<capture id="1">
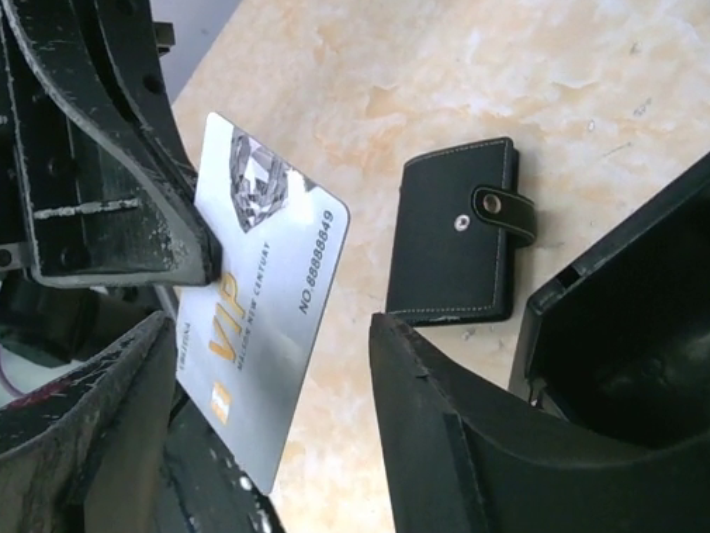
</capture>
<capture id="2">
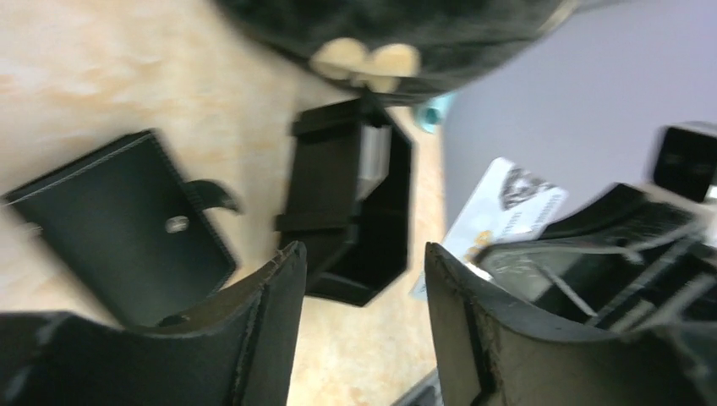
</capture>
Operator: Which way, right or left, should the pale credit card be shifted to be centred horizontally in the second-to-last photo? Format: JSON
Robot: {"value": "right"}
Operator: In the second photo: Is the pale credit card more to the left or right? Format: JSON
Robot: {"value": "right"}
